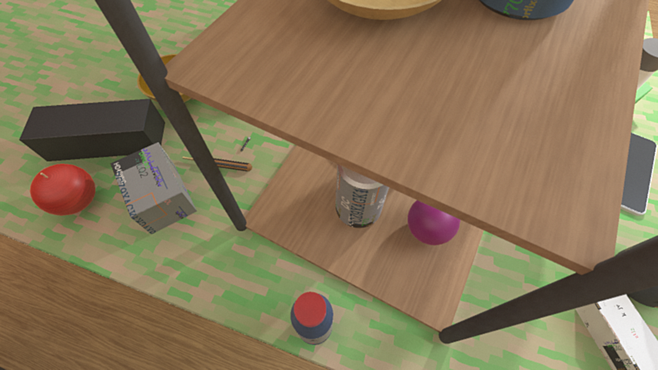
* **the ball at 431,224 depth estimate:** 42 cm.
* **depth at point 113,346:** 112 cm.
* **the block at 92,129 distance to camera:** 50 cm.
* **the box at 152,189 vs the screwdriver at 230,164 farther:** The screwdriver.
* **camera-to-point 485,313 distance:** 30 cm.
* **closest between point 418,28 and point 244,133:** Point 418,28.
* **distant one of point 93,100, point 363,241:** Point 93,100.
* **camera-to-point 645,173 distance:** 53 cm.
